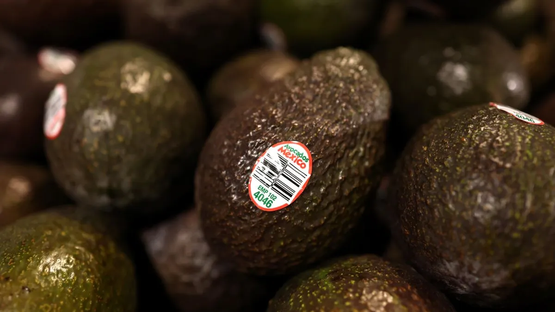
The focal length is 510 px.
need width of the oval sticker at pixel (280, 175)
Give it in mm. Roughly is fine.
20 millimetres or so.
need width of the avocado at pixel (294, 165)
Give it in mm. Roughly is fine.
64 millimetres or so.
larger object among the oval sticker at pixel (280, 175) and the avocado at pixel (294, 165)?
Larger one: the avocado.
